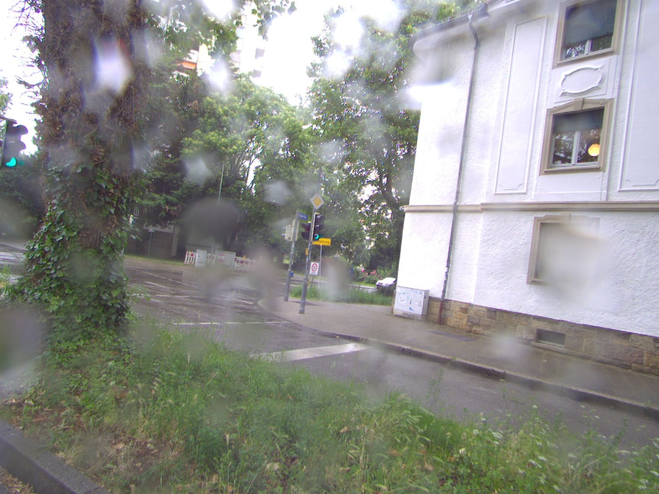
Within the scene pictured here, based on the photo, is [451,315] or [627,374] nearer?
[627,374]

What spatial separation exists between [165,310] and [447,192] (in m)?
9.80

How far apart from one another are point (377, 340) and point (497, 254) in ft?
17.4

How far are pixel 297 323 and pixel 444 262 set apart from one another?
18.5 ft

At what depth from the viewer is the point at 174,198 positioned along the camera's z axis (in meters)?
32.1

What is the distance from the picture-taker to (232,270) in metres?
33.3

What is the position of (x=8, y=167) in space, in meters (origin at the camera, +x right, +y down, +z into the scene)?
(-5.54, -1.32, 6.75)

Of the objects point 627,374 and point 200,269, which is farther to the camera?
point 200,269

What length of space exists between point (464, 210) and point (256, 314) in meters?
7.43

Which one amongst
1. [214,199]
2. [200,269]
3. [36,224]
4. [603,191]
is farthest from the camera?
[36,224]

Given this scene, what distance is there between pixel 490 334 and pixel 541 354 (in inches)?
73.6

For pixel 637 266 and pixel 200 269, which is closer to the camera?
pixel 637 266

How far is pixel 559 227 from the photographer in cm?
1153

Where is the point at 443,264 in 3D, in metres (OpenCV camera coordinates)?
(3.84, 0.57, 13.95)

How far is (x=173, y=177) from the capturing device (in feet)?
107

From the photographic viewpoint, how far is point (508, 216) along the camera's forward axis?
1236 cm

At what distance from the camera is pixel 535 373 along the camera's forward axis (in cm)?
806

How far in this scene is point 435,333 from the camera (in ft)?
38.4

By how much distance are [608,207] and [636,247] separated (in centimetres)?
112

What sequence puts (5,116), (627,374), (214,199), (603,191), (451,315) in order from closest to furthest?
(5,116) < (627,374) < (603,191) < (451,315) < (214,199)

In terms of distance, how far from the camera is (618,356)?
10074 mm

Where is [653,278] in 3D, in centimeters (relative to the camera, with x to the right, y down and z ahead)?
(756, 71, 992)

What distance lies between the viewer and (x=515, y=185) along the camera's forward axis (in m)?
12.3
